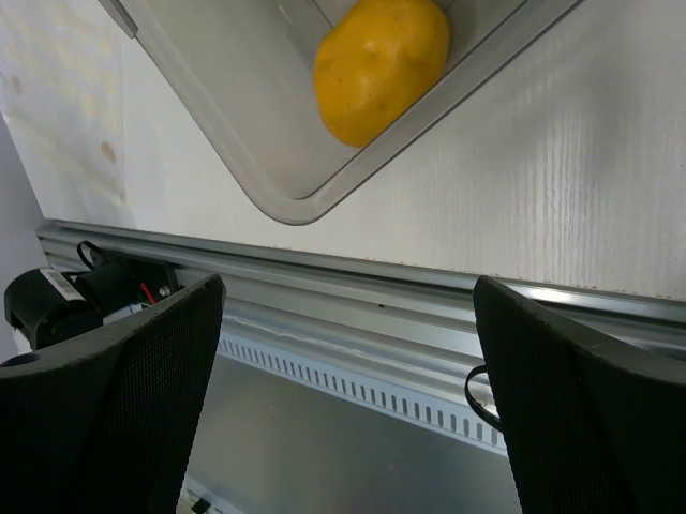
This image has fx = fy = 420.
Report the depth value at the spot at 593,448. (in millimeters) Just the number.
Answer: 81
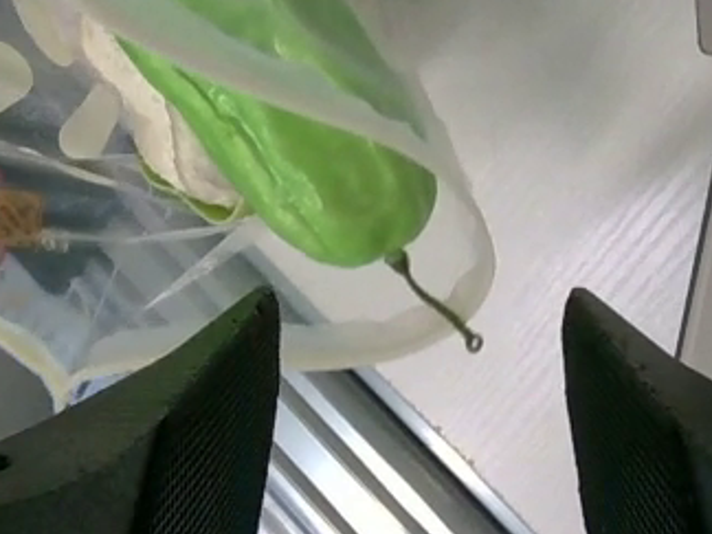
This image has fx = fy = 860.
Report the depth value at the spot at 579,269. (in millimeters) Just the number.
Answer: 310
